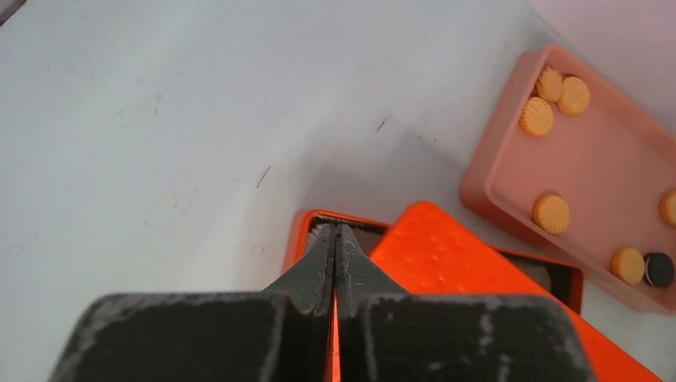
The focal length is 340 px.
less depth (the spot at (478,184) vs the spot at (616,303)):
The spot at (478,184).
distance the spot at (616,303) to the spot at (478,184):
29.2 cm.
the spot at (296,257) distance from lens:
31.8 cm.
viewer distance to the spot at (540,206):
40.2 cm.
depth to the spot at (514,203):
40.4 cm.
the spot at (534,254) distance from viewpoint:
40.5 cm.
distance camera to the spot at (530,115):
40.6 cm.
